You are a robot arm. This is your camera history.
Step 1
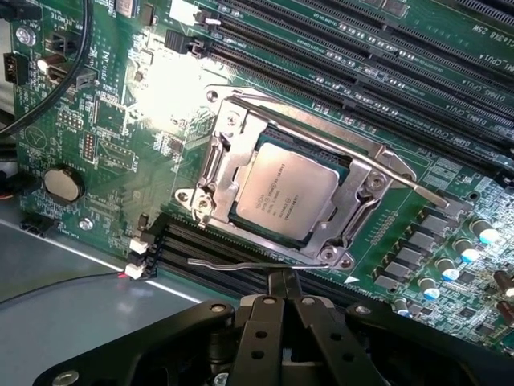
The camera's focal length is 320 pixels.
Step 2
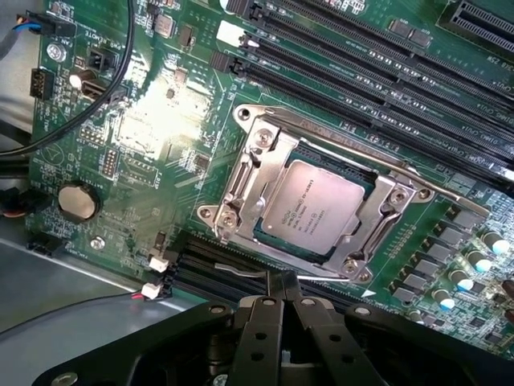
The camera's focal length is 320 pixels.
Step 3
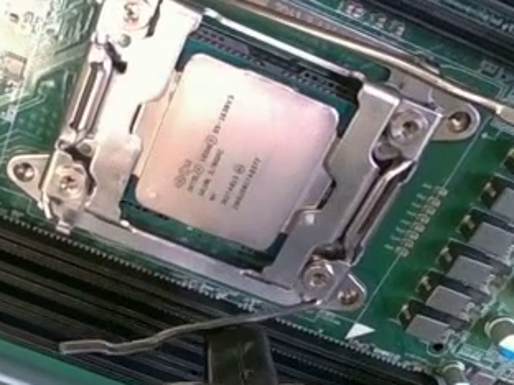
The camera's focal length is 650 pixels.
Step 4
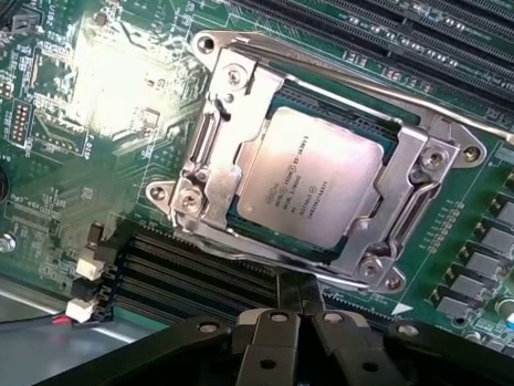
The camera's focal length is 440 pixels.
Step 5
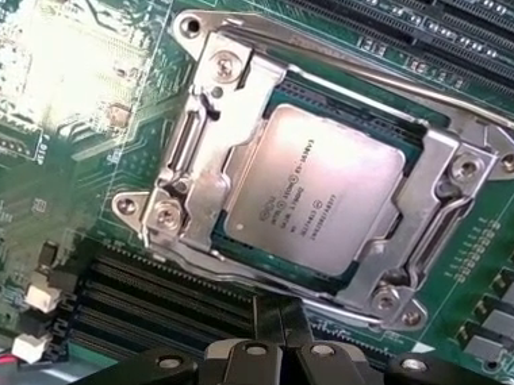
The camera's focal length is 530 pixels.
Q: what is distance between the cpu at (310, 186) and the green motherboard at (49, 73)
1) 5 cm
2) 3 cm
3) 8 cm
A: 3
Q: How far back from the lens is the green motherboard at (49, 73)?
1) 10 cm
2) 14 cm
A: 2
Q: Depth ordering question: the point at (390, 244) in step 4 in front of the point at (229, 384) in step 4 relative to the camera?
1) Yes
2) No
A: 2
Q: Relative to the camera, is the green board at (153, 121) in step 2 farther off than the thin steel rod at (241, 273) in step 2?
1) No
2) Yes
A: 1
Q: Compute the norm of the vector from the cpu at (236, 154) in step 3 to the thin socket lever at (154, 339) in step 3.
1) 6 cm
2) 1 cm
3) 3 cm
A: 1
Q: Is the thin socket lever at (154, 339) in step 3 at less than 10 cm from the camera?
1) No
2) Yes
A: 1
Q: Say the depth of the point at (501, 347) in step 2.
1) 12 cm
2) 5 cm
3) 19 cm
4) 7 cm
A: 3
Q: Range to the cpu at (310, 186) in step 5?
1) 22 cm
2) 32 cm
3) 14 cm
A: 3
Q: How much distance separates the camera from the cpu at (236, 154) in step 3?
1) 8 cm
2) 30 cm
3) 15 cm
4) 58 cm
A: 3
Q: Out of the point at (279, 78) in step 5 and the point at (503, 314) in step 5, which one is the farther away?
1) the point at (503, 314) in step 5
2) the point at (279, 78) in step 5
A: 1
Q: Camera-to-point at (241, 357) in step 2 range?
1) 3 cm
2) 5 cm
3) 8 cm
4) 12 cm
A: 3
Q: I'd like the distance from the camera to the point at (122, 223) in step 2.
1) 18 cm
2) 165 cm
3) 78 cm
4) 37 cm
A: 1
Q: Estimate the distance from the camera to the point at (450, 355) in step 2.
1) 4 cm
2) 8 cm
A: 2
